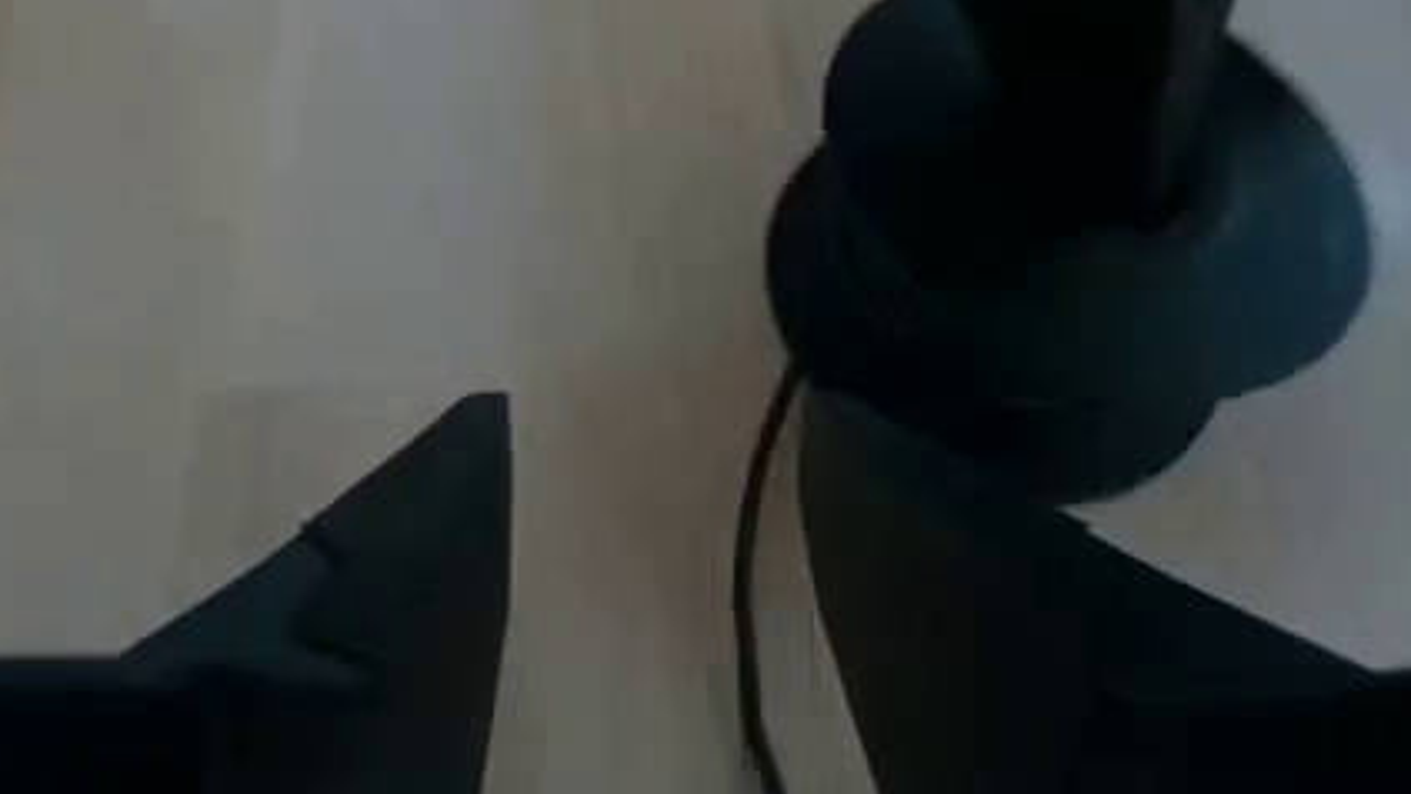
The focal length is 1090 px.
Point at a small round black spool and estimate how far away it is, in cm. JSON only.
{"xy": [1055, 348], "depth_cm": 12.5}
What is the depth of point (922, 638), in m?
0.077
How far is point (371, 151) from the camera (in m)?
0.175
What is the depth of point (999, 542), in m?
0.072
